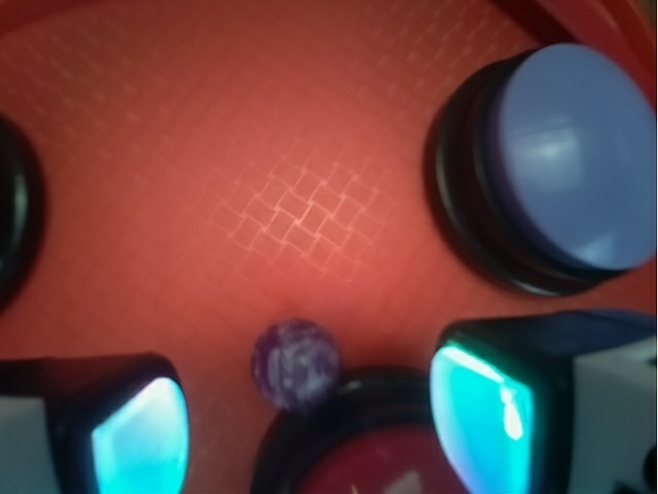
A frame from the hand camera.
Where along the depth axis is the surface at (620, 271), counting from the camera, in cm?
About 9.4 cm.
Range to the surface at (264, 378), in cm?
About 9.1 cm.
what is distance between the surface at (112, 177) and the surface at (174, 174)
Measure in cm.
About 2.1 cm.
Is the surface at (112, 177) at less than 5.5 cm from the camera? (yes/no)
No.
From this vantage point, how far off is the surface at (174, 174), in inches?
About 4.5 in.
